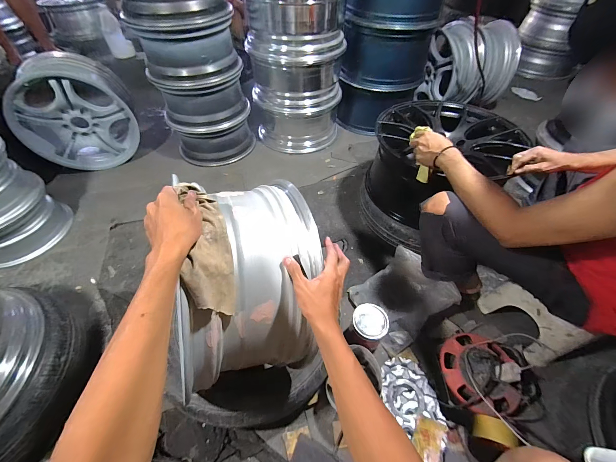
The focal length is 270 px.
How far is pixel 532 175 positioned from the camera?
3.778 feet

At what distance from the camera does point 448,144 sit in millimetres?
699

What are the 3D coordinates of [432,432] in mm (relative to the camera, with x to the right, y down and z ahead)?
(311, 504, 662)

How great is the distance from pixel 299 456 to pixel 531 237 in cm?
73.4

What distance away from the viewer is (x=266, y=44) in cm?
116.0

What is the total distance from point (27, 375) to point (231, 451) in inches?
20.92

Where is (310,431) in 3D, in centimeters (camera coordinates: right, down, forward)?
(0.7, 53.2, 70.3)

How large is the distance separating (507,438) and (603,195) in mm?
577

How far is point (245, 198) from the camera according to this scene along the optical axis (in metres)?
0.550

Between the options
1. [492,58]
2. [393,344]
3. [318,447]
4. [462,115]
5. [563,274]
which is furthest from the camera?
[492,58]

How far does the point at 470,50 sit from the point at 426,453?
1.663 meters

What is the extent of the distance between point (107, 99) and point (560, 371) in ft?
6.561

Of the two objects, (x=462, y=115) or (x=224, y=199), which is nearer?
(x=224, y=199)

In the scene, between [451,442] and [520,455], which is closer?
[520,455]

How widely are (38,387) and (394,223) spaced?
44.07 inches

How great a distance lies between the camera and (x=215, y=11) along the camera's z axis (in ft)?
3.316

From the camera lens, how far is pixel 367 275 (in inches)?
38.61

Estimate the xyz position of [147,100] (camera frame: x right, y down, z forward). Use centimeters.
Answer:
(-105.3, -85.9, 173.9)

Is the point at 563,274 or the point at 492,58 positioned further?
the point at 492,58

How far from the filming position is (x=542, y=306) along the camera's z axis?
28.20 inches

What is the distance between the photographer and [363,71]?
138.8 centimetres

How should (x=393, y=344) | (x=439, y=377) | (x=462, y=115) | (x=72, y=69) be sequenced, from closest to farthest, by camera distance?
(x=439, y=377) → (x=393, y=344) → (x=462, y=115) → (x=72, y=69)

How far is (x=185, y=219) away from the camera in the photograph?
36.7 cm
